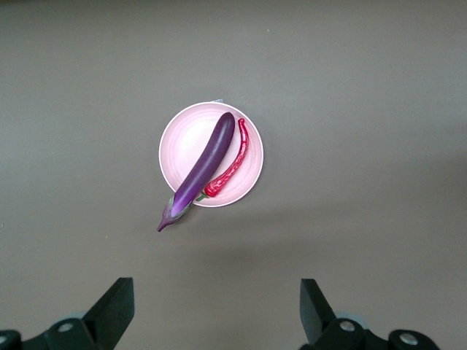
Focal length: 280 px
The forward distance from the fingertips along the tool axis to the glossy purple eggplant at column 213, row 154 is 35.5 cm.
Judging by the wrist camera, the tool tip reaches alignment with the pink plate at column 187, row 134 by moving up.
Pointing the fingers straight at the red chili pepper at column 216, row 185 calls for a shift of 2.7 cm left and 1.5 cm up.
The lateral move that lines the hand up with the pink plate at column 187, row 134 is 8.5 cm left.
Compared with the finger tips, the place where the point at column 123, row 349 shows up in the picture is lower.
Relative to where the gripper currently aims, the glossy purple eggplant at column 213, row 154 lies 3.1 cm left and 7.3 cm up.
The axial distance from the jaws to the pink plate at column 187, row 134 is 39.5 cm.
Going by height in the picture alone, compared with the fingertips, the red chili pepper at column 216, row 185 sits higher.
